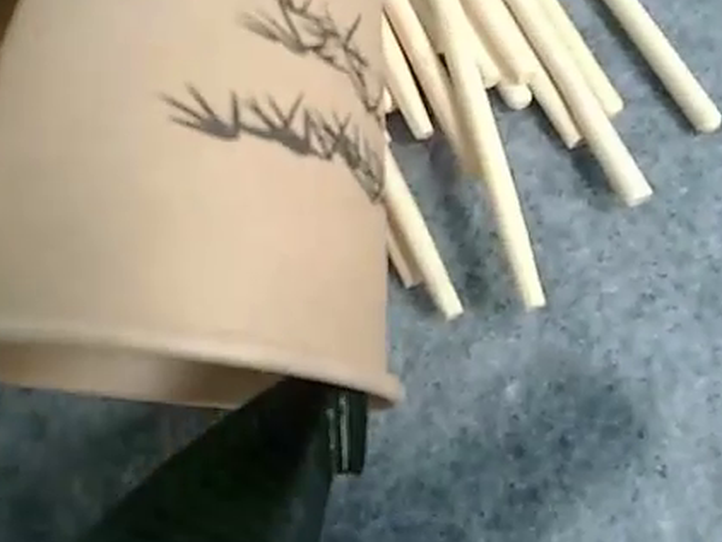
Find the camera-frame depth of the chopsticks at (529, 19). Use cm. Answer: 16 cm
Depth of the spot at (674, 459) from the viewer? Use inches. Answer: 5 in
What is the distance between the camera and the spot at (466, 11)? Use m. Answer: 0.16 m
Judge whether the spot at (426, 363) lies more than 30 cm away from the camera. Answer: no
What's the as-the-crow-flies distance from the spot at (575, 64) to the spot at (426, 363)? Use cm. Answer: 7 cm
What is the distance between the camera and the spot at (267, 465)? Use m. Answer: 0.10 m
